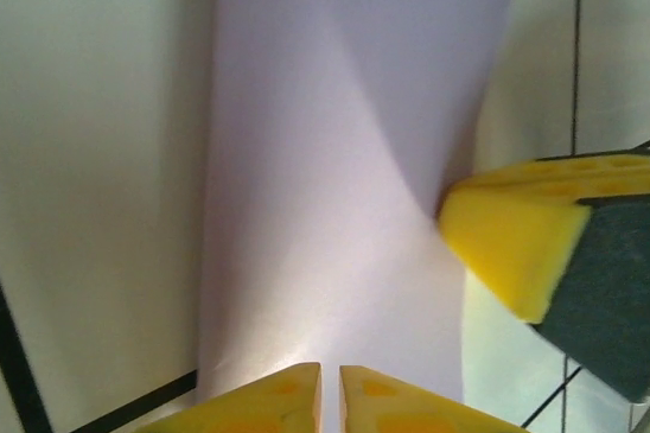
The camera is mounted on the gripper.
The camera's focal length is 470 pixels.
forward gap from the gripper tips along the tool axis to the pale lavender paper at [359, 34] (centimeters) ... 5
TCP correction for the pale lavender paper (centimeters) ... 1 to the right / 6 up
